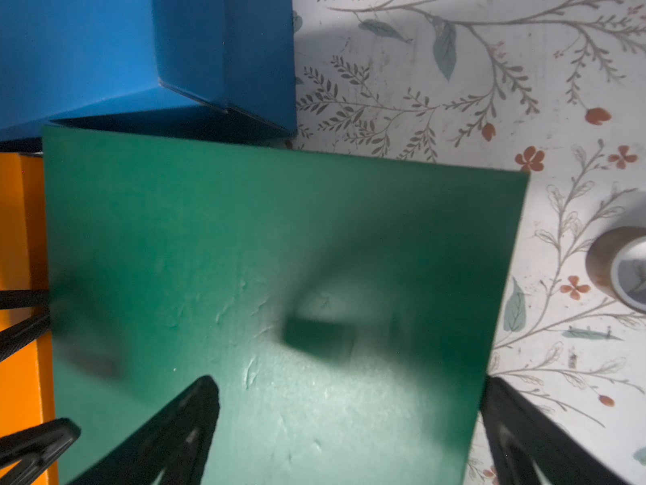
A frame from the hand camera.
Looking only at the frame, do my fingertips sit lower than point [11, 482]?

no

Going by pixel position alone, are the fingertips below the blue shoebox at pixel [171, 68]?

yes

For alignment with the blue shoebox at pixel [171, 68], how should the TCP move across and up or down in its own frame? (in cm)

left by 8.8 centimetres, up by 9.8 centimetres

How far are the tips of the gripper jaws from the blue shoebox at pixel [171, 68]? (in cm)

15.8 centimetres

